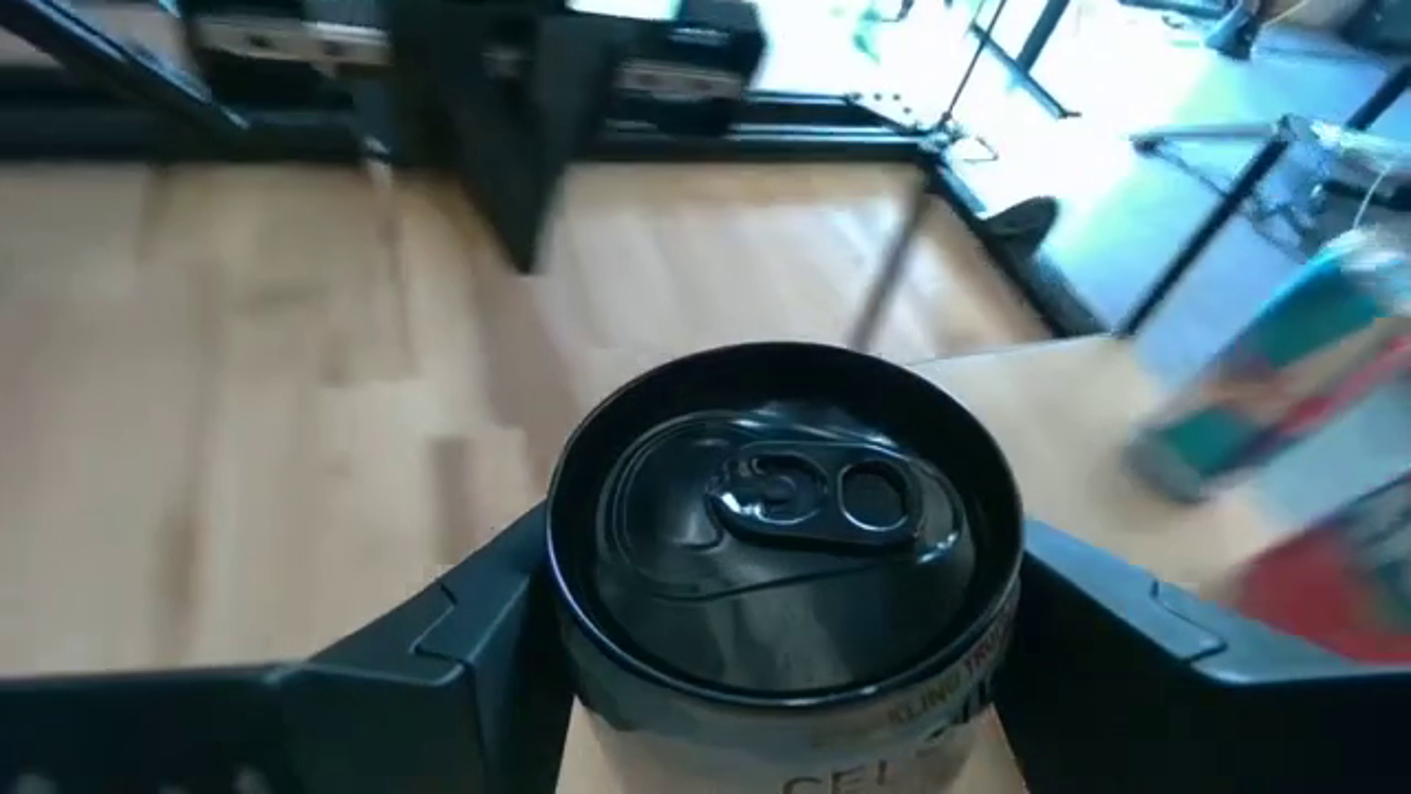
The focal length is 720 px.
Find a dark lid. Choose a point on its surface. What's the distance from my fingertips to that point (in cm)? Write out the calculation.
Where the fingertips would meet: at (788, 521), depth ≈ 10.9 cm
Dark lid: at (785, 550), depth ≈ 7.5 cm
Ahead = object depth - fingertip depth = 7.5 - 10.9 = -3.4 cm
Right of the fingertips ≈ -0.4 cm
Down from the fingertips ≈ -0.3 cm
Total distance = √(ahead² + right² + down²) = √((-3.4)² + (-0.4)² + (-0.3)²) = 3.4 cm
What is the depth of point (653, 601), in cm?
7.3
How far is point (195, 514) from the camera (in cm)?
29.3
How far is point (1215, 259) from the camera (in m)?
2.355
